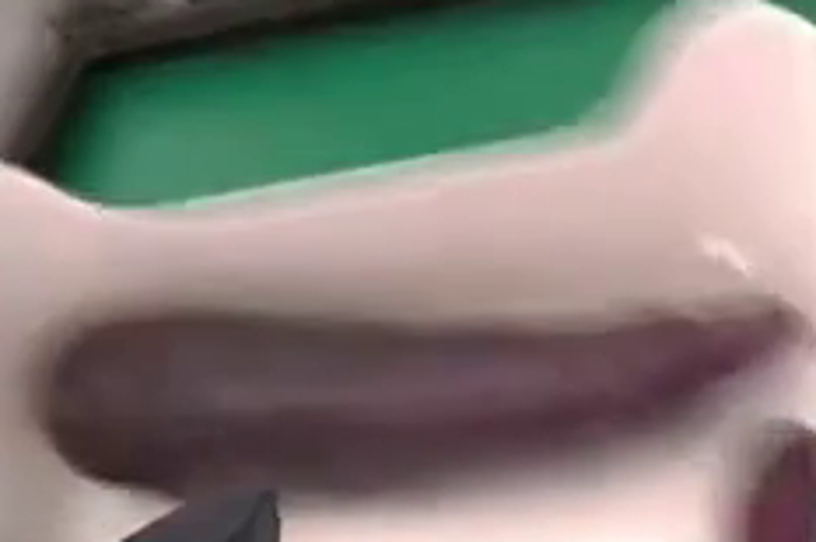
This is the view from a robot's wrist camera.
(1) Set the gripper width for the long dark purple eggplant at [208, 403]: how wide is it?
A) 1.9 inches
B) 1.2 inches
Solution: B)
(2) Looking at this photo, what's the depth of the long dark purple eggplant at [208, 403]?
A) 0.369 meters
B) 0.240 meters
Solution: B)
